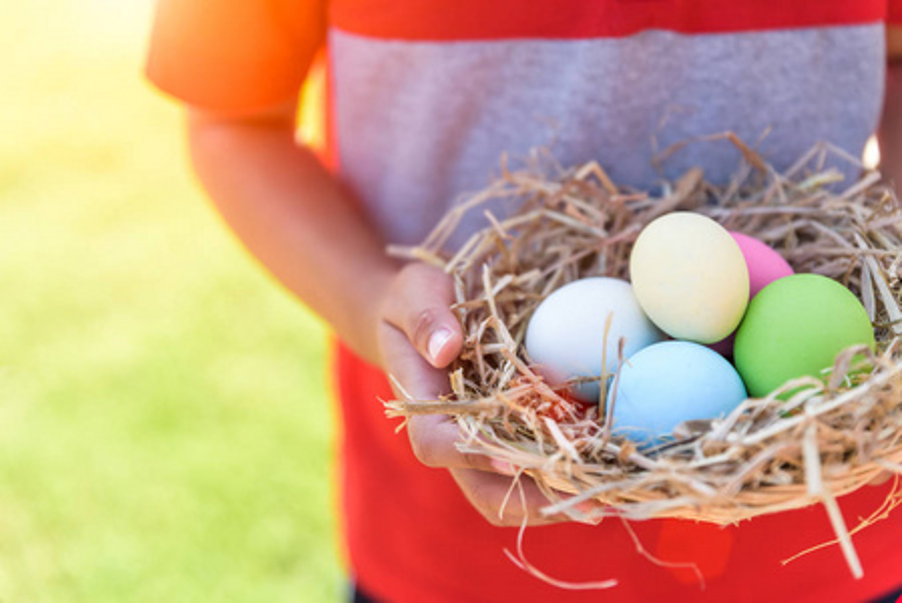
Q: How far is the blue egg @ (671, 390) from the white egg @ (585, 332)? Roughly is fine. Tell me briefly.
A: ~5 cm
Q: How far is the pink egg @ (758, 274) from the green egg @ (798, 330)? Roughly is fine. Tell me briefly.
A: ~5 cm
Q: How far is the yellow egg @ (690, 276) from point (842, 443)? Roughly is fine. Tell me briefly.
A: ~11 cm
